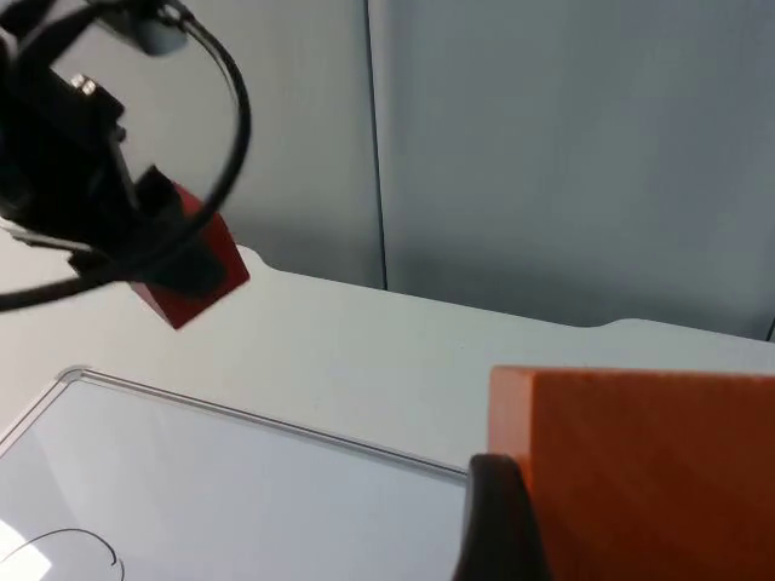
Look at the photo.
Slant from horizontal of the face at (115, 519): 1°
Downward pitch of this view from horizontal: 38°
